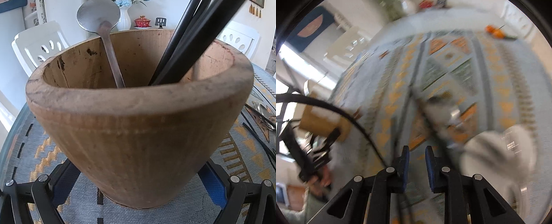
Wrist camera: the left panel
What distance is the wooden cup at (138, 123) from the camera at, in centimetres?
Approx. 3.1 cm.
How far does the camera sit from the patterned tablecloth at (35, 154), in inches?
Approx. 5.4 in.
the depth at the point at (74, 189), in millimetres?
Approx. 113 mm.
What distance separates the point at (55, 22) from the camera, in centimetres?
Approx. 49.5 cm.
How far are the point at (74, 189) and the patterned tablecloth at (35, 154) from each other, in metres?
Approx. 0.080 m.
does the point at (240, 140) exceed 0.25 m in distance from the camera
No.
